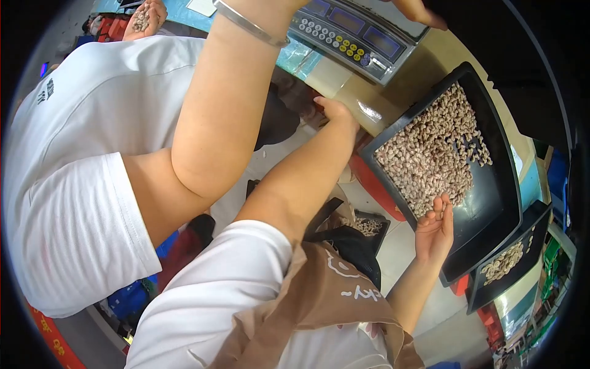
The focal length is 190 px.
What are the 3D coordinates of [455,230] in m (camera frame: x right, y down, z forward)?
(0.433, 0.105, 0.360)

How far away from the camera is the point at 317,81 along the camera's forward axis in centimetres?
35.1

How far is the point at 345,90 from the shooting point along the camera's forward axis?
344 millimetres

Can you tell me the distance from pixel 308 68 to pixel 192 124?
33.2cm

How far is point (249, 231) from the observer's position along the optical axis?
0.179 metres

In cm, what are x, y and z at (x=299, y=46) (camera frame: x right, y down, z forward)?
(1.3, -31.6, 32.6)

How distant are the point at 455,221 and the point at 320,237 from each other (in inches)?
14.57

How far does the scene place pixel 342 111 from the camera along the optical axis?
0.325 m

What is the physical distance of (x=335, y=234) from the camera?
381 mm

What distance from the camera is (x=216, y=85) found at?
93 mm

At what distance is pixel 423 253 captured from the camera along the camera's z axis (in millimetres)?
263

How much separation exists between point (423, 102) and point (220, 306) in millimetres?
381

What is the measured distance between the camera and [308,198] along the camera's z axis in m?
0.241

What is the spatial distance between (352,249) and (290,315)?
253 millimetres

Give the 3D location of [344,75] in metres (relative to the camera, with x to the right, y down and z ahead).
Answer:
(0.106, -0.240, 0.331)

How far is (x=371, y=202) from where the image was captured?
111.7cm

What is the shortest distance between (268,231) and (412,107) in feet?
0.969
